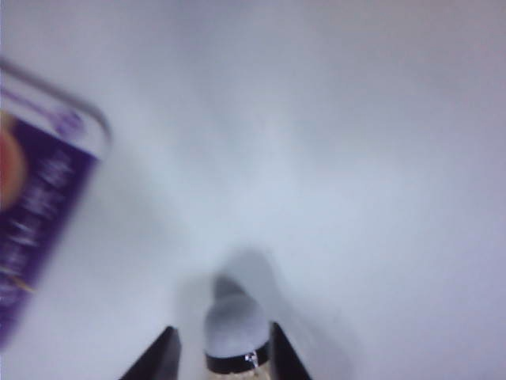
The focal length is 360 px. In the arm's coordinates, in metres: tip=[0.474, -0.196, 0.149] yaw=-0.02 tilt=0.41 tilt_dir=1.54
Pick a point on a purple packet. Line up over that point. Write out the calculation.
Purple packet: at (53, 136)
Where the gripper would land: (237, 266)
Error right in the image ≈ -0.071 m
Error up in the image ≈ 0.053 m
Image right, in the arm's axes = (cos(yaw), sin(yaw)) = (cos(-0.02), sin(-0.02)) = (1.000, -0.020)
Image up, in the arm's axes = (-sin(yaw), cos(yaw)) = (0.020, 1.000)
Move = error right × image right + error up × image up = -0.071 × (1.000, -0.020) + 0.053 × (0.020, 1.000) = (-0.070, 0.054) m
New position = tip + move = (0.474, -0.196) + (-0.070, 0.054) = (0.404, -0.142) m
Distance to move = √((-0.070)² + 0.054²) = 0.088 m
Lined up before moving (within 0.02 m)? 0.088 ≥ 0.02, so no
